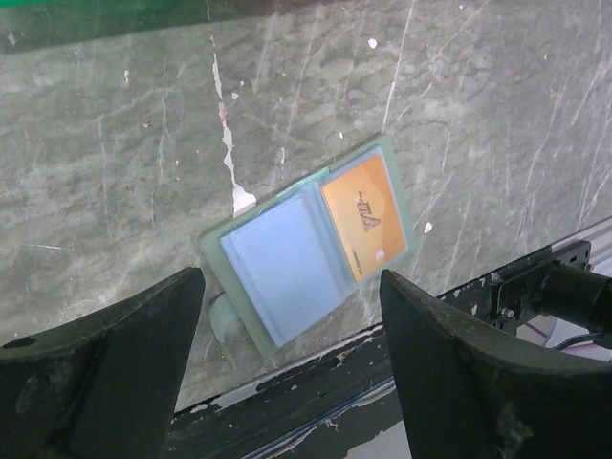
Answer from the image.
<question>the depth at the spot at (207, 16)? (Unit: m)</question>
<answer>0.205 m.</answer>
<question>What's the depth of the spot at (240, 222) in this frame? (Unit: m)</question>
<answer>0.238 m.</answer>
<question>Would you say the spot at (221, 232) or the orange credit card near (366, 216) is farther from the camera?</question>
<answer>The orange credit card near (366, 216).</answer>
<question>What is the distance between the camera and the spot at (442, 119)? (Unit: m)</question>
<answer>0.314 m.</answer>
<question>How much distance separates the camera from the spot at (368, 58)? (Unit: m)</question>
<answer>0.264 m.</answer>
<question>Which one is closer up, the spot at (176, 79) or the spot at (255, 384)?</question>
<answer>The spot at (176, 79).</answer>
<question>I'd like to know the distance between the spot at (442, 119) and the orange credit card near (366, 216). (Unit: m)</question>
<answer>0.113 m.</answer>
